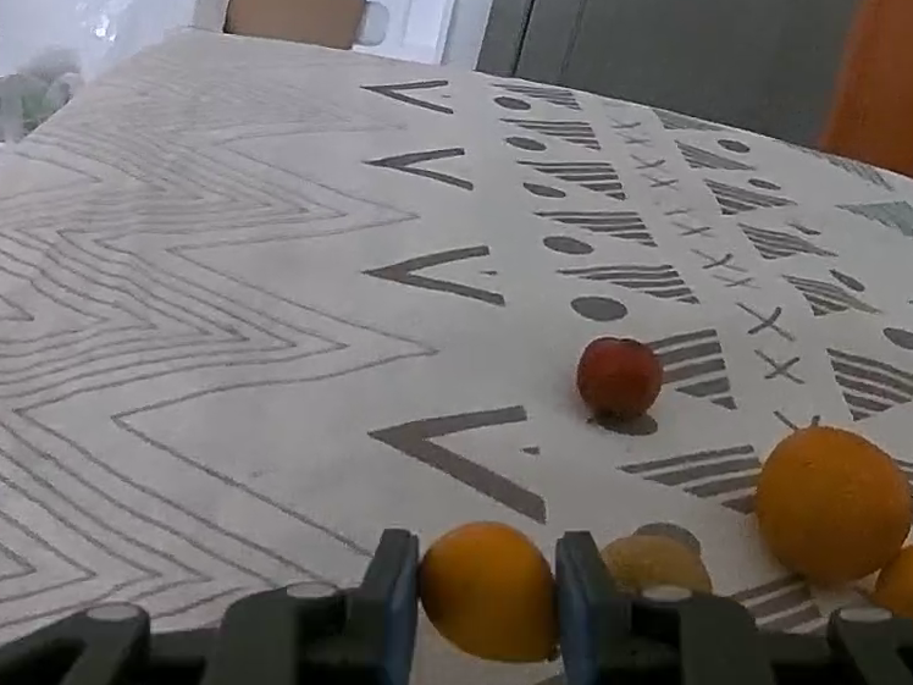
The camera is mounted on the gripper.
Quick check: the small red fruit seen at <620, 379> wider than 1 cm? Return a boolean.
True

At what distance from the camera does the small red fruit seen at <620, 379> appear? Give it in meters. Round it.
0.25 m

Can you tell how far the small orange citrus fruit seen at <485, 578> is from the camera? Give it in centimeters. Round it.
13 cm

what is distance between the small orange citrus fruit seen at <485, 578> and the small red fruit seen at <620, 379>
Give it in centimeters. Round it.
12 cm

